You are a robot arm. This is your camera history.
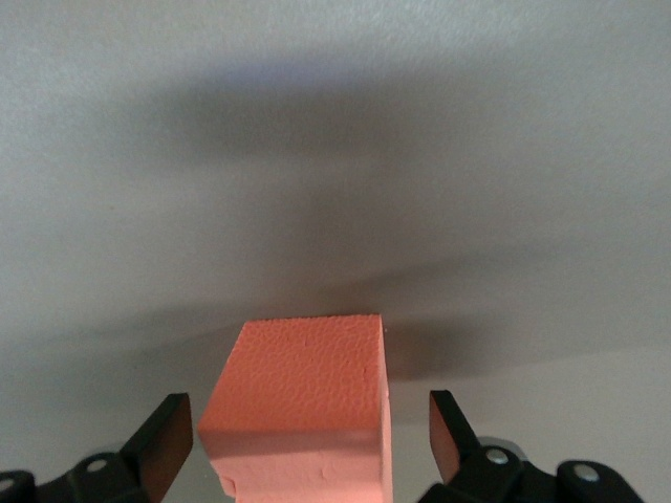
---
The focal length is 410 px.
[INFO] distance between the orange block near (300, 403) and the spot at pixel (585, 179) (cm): 12.7
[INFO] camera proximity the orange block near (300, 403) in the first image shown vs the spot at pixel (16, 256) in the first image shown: orange block near (300, 403) in the first image shown
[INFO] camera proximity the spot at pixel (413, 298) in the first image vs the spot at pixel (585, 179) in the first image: spot at pixel (585, 179) in the first image
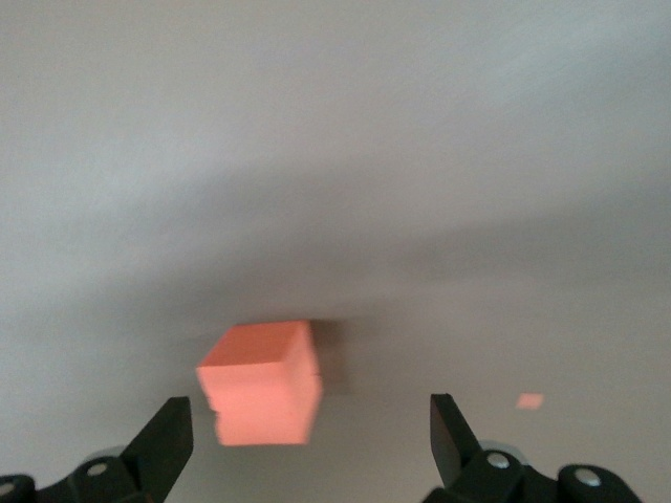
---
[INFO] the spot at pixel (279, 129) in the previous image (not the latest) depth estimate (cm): 14.6
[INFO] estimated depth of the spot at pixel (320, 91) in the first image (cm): 13.9
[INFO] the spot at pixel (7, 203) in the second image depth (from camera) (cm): 31.2
